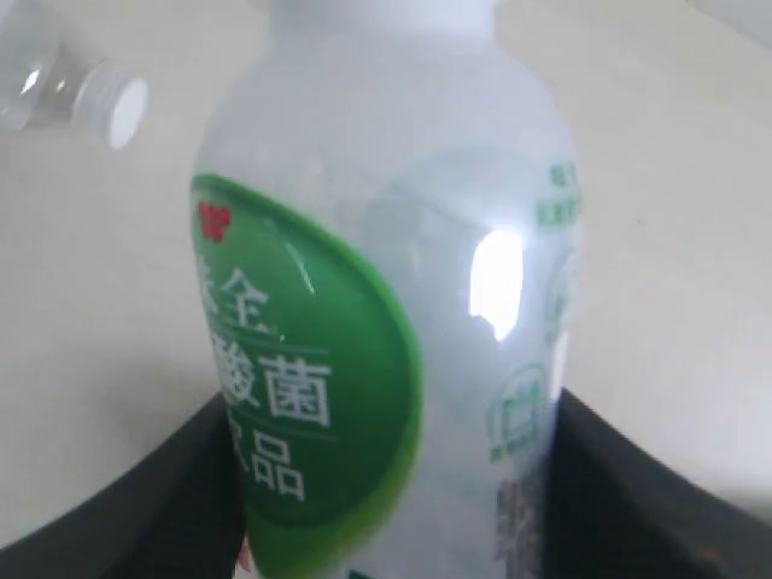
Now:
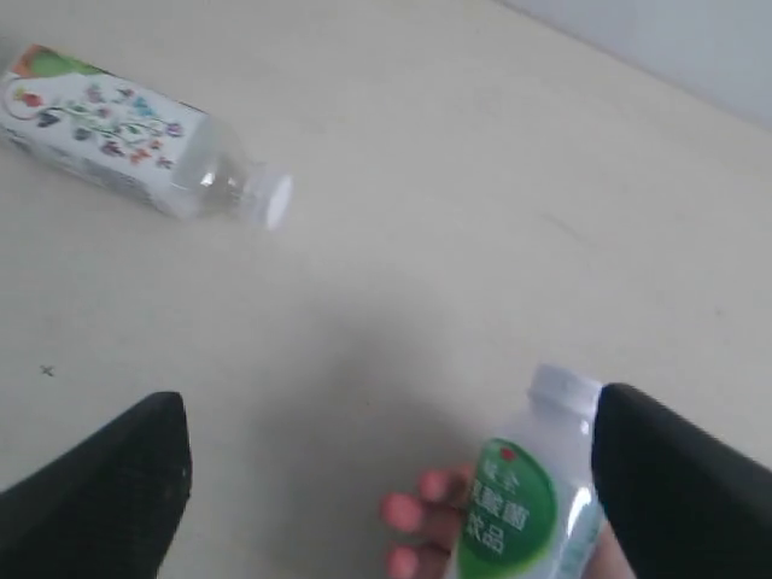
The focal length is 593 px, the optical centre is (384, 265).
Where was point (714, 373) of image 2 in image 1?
[625, 291]
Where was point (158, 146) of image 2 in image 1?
out of view
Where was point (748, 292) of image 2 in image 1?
[668, 202]
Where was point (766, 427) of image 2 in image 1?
[674, 345]
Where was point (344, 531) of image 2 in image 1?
hidden
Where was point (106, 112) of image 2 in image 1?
out of view
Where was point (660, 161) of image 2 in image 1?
[583, 50]
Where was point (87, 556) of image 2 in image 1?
on the gripper
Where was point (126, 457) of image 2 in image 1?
on the gripper
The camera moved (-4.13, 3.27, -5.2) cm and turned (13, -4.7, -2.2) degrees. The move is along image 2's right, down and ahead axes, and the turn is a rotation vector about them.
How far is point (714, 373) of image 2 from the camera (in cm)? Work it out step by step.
Same point in image 1: (625, 291)
Lens distortion: small
With the camera's turn undone = (625, 291) rotated by (-13, 4.7, 2.2) degrees = (691, 445)
Disparity in y = 445 - 373 = 72 px
Pixels from centre = 445 - 265 = 180 px
Depth = (focal length · move down - pixels from centre · move ahead) / disparity = (593 · 3.27 - 180 · (-5.2)) / 72 = (1939.11 - (-936)) / 72 = 2875.11 / 72 = 39.9 cm
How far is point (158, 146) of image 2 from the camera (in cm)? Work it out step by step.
Same point in image 1: out of view, so can't triangulate
Depth by eye ≈ 34.2 cm
